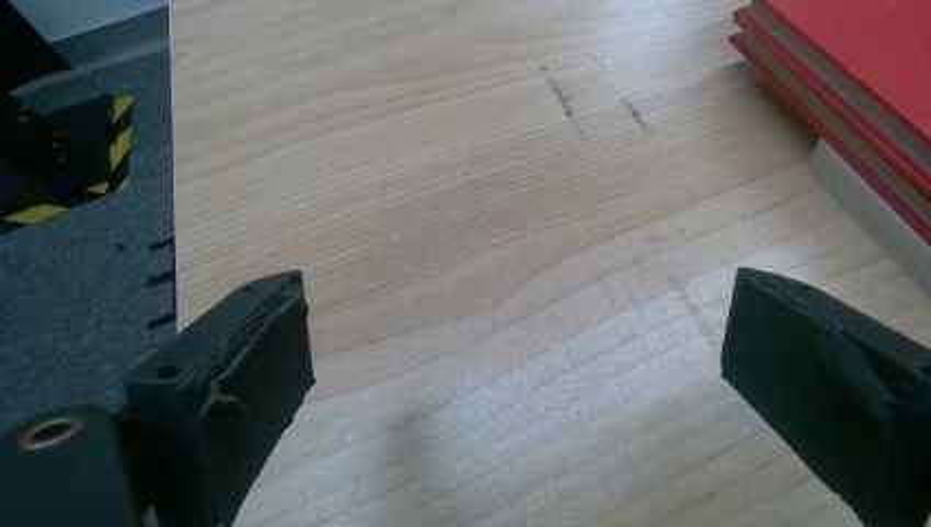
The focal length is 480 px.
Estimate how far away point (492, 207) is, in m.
0.16
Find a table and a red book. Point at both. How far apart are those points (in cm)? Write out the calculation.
Table: pixel (462, 220), depth ≈ 15.7 cm
Red book: pixel (844, 75), depth ≈ 12.8 cm
Offset in the image plane ≈ 11.0 cm
Depth offset = 15.7 - 12.8 = 2.9 cm
Distance = √(offset in the image plane² + depth offset²) = √(11.0² + 2.9²) = 11.4 cm
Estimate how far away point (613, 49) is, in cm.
18.8
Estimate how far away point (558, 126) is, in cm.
17.2
